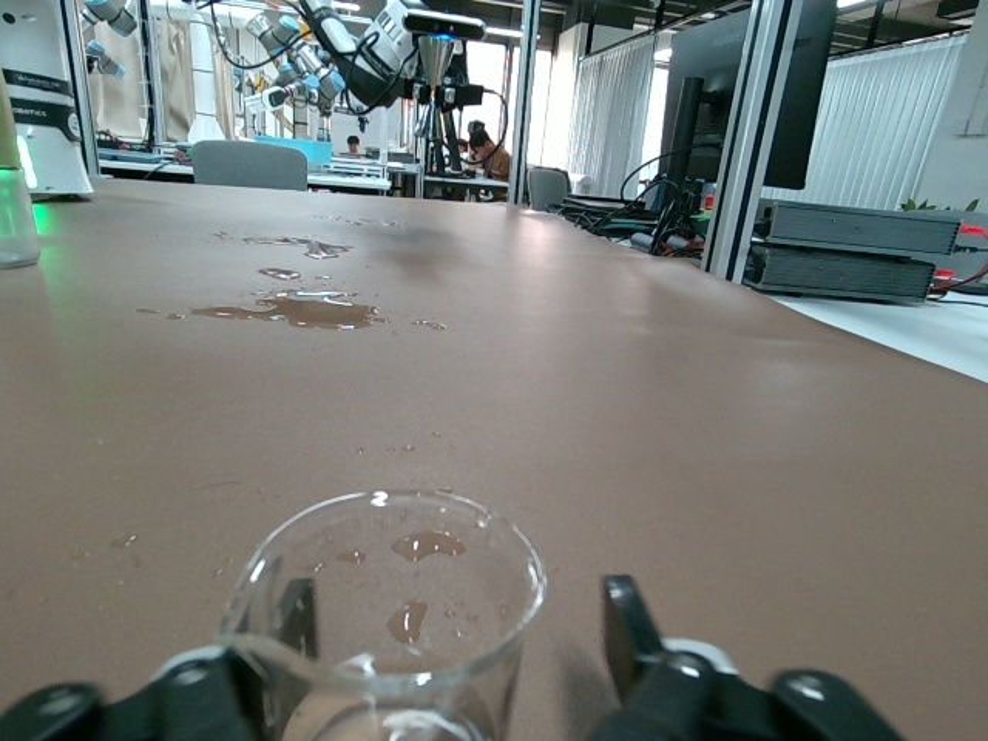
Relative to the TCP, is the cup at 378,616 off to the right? No.
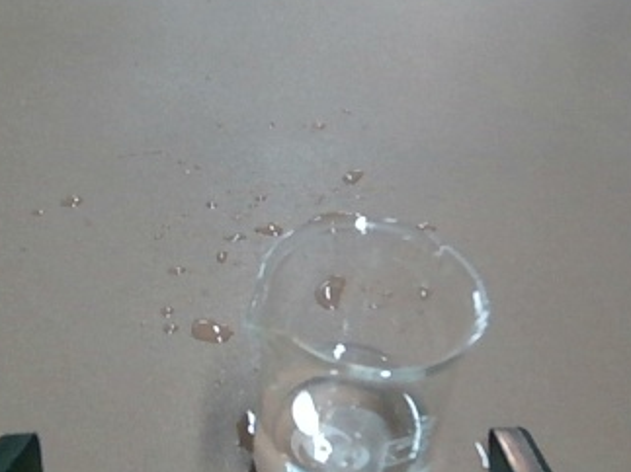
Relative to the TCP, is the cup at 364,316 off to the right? Yes.
